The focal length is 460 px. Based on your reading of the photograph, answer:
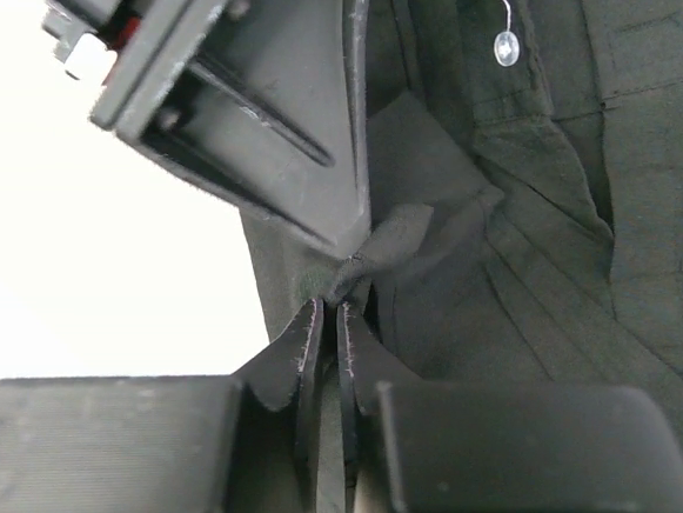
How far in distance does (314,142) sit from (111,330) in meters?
0.184

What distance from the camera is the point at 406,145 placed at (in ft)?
0.633

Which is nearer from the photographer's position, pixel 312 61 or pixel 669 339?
pixel 312 61

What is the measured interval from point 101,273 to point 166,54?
190 millimetres

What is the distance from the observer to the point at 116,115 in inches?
3.84

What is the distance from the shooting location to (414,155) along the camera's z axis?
7.55 inches

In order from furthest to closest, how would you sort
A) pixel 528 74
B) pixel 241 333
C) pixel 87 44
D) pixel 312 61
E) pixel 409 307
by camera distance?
1. pixel 241 333
2. pixel 409 307
3. pixel 528 74
4. pixel 312 61
5. pixel 87 44

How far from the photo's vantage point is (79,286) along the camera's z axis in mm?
254

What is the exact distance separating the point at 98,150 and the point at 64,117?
0.105 feet

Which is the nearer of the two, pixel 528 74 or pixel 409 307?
pixel 528 74

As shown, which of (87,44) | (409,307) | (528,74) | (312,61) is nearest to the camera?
(87,44)

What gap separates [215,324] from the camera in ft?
0.753

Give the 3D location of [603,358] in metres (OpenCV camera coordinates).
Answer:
(0.097, 0.038, 0.170)

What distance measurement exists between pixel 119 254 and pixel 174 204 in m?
0.044

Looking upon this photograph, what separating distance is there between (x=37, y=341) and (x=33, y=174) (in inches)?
3.82

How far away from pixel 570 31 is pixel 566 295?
0.343 ft

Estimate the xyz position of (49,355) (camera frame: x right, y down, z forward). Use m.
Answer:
(-0.167, 0.057, 0.260)

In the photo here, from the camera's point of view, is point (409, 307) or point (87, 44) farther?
point (409, 307)

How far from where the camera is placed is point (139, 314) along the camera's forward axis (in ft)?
0.796

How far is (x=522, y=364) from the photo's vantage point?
182 millimetres

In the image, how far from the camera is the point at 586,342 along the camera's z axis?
0.173 meters

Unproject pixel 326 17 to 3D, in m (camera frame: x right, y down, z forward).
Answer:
(-0.004, -0.058, 0.111)

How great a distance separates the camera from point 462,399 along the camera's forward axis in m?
0.035
